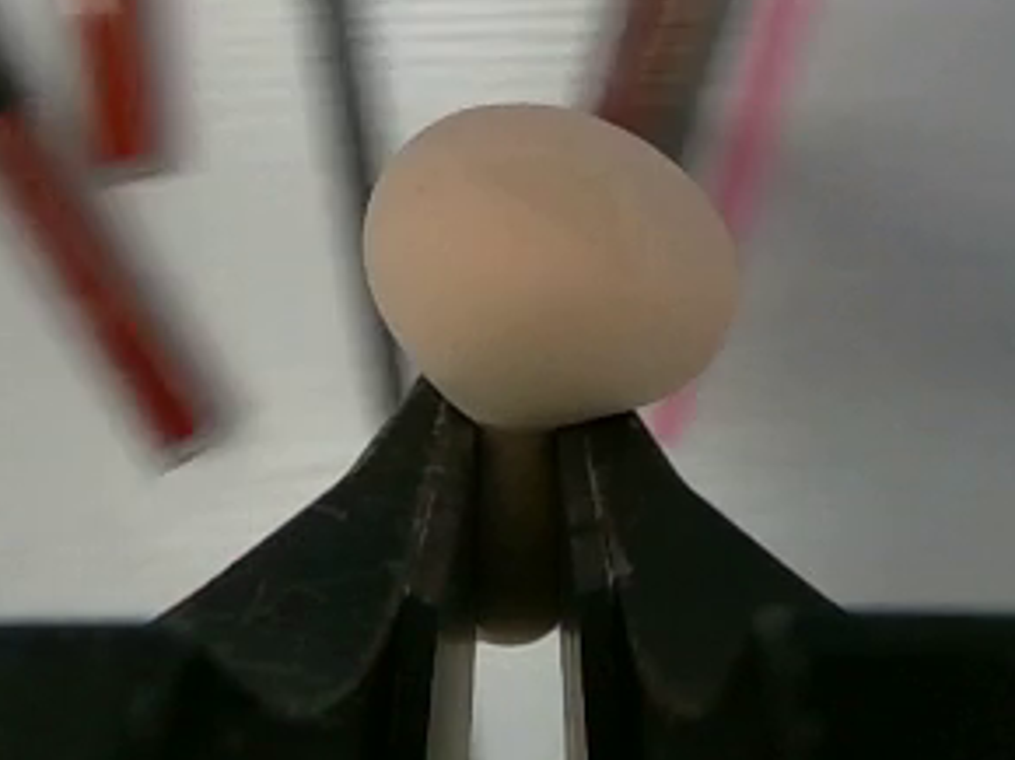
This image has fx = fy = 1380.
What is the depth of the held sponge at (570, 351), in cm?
12.3
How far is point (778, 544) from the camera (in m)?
0.218
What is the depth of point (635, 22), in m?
0.207
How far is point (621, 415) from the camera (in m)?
0.122
